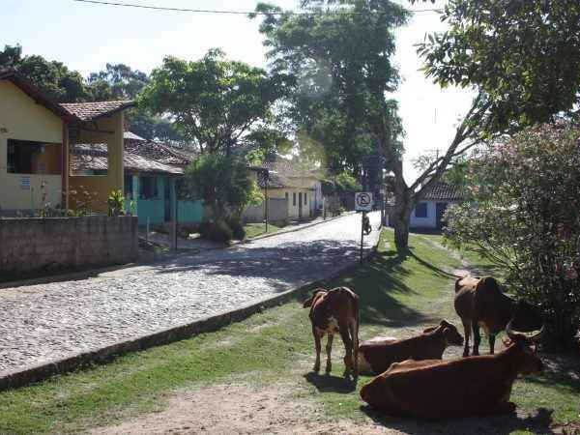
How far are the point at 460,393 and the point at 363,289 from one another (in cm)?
1141

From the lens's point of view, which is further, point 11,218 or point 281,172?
point 281,172

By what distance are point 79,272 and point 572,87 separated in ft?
41.8

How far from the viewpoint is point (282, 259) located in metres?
23.6

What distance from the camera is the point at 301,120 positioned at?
33599 mm

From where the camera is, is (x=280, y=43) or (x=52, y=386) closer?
(x=52, y=386)

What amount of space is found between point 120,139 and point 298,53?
10009 mm

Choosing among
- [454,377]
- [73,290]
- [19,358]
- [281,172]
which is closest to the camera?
[454,377]

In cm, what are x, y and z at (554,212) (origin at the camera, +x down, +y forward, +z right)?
(-8, 1063, 394)

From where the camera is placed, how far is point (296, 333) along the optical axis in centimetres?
1174

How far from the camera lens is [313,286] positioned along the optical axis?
1705 cm

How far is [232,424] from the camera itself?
254 inches

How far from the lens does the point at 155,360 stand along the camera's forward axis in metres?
9.20

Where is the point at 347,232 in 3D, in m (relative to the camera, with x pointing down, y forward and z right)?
(0.88, 41.72, 3.37)

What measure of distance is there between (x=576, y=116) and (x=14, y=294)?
10619 millimetres

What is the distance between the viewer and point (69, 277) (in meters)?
16.9

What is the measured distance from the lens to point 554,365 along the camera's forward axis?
10.1 m

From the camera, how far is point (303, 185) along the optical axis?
60.9 metres

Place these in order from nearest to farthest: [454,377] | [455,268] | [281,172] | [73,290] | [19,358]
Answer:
[454,377]
[19,358]
[73,290]
[455,268]
[281,172]

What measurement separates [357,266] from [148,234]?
28.2 feet

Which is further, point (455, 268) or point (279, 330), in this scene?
point (455, 268)

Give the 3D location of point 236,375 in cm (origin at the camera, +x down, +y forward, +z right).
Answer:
(195, 876, -66)

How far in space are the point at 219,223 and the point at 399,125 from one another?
9.79 metres
